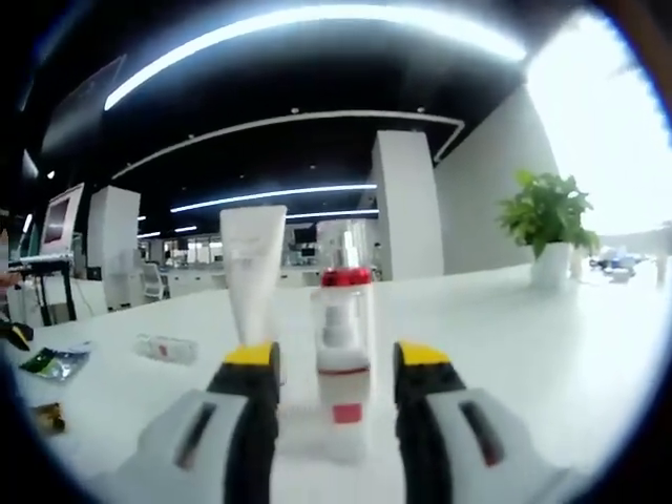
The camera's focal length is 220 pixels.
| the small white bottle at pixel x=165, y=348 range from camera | 0.23m |
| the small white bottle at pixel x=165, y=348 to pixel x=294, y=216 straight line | 4.83m |
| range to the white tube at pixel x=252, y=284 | 0.16m |
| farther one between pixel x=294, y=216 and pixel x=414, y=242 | pixel x=294, y=216 |
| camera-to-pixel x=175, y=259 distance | 4.22m |
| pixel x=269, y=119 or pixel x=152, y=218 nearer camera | pixel x=269, y=119 |
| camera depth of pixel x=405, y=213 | 2.59m |
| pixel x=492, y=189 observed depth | 2.07m |
